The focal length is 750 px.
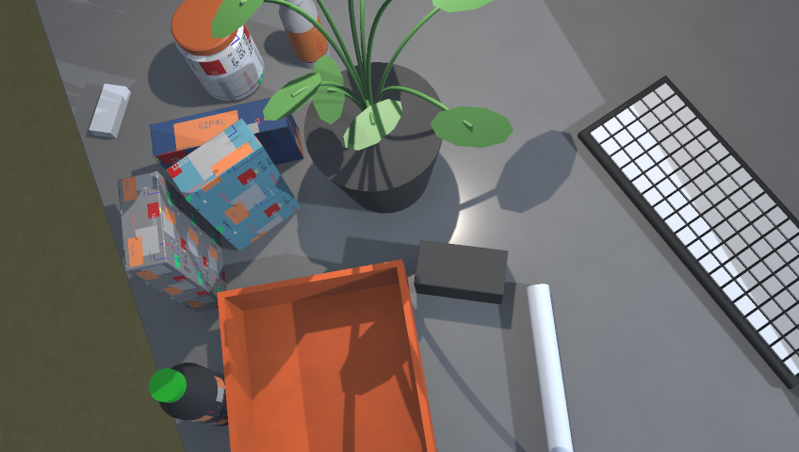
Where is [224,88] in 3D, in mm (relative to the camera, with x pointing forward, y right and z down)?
(919, -213, -168)

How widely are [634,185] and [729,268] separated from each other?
136mm

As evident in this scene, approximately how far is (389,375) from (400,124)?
0.901 feet

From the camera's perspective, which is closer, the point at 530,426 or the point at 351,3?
the point at 351,3

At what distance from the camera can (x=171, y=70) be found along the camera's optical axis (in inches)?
38.53

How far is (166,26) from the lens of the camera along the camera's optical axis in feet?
3.281

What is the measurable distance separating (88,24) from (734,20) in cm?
83.7

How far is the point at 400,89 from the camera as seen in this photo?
630mm

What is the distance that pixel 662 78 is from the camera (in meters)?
0.900

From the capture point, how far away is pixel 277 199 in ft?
2.772

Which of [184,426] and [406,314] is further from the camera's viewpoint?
[184,426]

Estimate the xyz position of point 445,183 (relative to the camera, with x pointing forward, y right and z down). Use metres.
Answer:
(0.898, 0.054, -0.051)

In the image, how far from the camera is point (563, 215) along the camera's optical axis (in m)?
0.873

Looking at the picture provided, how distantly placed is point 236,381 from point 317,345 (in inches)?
4.05

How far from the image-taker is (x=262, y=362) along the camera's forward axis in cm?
84.7

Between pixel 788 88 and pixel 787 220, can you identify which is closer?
pixel 787 220

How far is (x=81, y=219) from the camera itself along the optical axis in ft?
6.179

